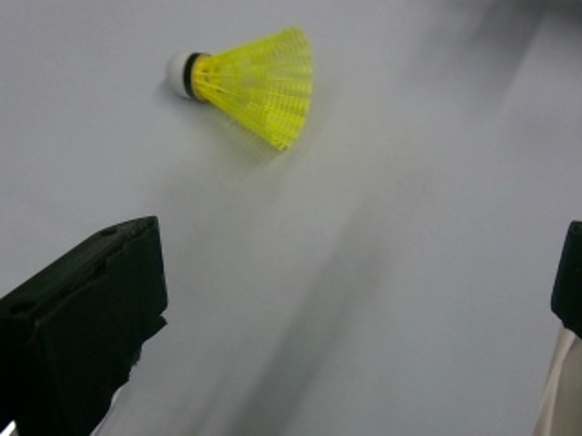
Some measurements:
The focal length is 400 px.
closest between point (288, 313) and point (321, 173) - Point (288, 313)
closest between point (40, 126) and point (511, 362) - Point (511, 362)
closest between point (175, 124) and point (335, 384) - Point (335, 384)
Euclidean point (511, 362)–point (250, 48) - 0.218 m
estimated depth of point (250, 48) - 0.211 m
